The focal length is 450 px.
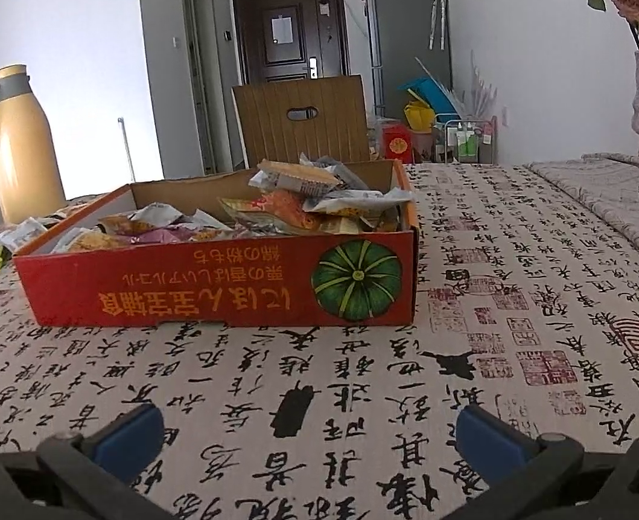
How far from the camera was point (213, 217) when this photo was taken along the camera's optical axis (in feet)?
1.689

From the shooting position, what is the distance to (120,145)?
9.108 ft

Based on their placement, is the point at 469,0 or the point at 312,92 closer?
the point at 312,92

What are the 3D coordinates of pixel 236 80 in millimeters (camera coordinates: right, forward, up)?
(-862, 4459, 1916)

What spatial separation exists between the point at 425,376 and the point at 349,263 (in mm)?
85

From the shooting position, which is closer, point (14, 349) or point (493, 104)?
point (14, 349)

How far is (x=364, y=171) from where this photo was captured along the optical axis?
47.8 cm

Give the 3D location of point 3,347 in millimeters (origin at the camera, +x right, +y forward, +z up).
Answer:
(-273, 313, -69)

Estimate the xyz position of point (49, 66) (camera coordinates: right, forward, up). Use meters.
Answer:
(-1.876, 2.538, 1.415)

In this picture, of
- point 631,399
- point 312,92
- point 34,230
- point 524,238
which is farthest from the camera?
point 312,92

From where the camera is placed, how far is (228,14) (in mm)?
4138

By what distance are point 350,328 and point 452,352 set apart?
0.239 feet

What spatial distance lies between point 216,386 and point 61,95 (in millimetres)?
3194

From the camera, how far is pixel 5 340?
1.067 ft

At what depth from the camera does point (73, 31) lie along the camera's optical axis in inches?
96.28

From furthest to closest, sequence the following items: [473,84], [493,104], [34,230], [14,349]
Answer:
[473,84], [493,104], [34,230], [14,349]

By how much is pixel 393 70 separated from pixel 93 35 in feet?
6.734

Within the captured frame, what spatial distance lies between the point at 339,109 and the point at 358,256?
1118 mm

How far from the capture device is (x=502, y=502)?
60 mm

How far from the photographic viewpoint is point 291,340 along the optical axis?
0.297 metres

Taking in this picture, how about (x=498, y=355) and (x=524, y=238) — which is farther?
(x=524, y=238)

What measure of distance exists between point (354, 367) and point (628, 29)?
1.047 m

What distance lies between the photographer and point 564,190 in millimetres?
585
